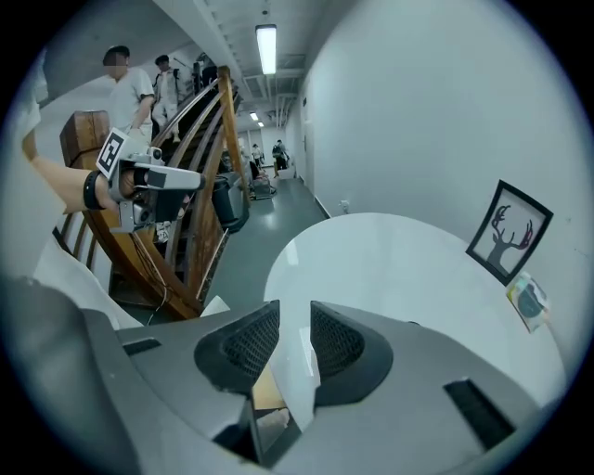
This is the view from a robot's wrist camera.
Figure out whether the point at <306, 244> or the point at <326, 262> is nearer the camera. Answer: point at <326, 262>
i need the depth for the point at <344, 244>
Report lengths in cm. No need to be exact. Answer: 32
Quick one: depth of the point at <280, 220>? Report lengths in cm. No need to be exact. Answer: 194
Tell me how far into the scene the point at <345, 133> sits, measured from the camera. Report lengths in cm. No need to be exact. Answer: 100
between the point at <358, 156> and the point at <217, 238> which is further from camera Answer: point at <217, 238>
